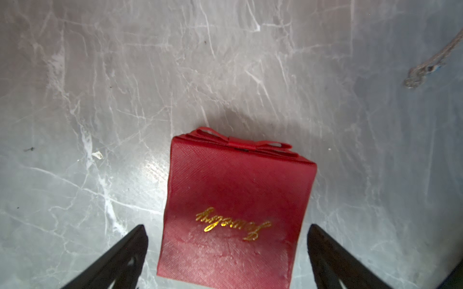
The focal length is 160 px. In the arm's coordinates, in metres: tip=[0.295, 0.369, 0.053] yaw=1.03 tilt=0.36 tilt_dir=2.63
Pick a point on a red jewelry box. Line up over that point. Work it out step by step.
Red jewelry box: at (235, 199)
Spot straight below the gripper: (227, 231)
Error right in the picture ≈ 0.004 m
Error up in the picture ≈ 0.018 m
Picture right, in the arm's axes = (cos(yaw), sin(yaw)) = (cos(1.03), sin(1.03)) = (0.515, 0.857)
Picture up, in the arm's axes = (-sin(yaw), cos(yaw)) = (-0.857, 0.515)
Move = error right * picture right + error up * picture up = 0.004 * (0.515, 0.857) + 0.018 * (-0.857, 0.515) = (-0.013, 0.013) m
Goal = tip + move = (0.295, 0.369) + (-0.013, 0.013) = (0.282, 0.382) m
Distance to move = sqrt((-0.013)^2 + 0.013^2) = 0.018 m
Lined up before the move (within 0.02 m)? 0.018 < 0.02, so yes
